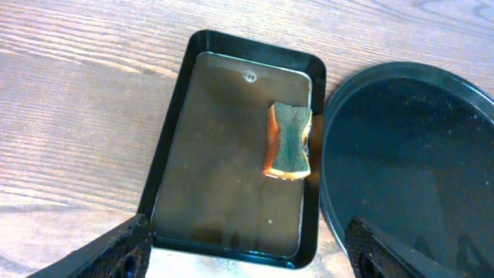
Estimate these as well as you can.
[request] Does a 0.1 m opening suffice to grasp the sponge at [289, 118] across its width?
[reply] Yes
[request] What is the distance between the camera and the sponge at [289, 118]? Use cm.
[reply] Approximately 31.9 cm.
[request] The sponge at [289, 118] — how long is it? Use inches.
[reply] 3.6 in, roughly.
